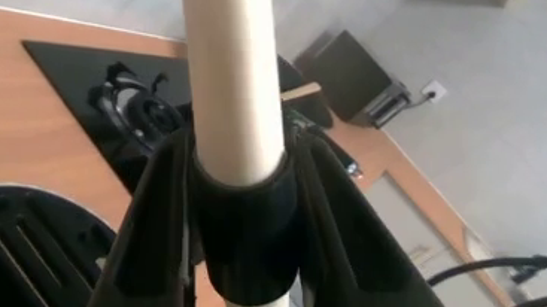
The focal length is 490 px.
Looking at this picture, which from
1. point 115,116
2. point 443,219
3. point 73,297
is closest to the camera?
point 73,297

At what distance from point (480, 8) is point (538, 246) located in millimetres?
843

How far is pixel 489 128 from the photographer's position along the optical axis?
1.815m

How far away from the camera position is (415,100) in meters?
1.884

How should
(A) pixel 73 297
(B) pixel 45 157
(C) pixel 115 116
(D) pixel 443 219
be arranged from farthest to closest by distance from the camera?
(D) pixel 443 219
(C) pixel 115 116
(B) pixel 45 157
(A) pixel 73 297

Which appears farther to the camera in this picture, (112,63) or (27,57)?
(112,63)

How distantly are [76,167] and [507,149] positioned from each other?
1.628m

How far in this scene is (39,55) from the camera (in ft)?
1.976

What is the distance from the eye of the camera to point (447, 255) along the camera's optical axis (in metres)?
1.541

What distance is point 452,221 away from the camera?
5.705ft

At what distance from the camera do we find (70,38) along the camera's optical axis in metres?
0.699

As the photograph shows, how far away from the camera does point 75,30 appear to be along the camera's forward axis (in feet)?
2.361

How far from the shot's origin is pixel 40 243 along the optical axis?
234 mm

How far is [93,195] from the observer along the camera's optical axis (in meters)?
0.525

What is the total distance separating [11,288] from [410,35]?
1.861 meters

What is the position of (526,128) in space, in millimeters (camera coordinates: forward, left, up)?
(1780, -847, 81)

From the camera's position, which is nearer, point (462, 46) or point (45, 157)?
point (45, 157)

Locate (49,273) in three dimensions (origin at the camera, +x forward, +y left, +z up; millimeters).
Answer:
(230, 113, -60)

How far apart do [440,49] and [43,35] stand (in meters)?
1.532

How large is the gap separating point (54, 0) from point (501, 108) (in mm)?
1572

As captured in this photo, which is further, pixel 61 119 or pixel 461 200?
pixel 461 200

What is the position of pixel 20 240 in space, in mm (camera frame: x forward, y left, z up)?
(226, 126, -43)

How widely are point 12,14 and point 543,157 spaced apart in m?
1.704
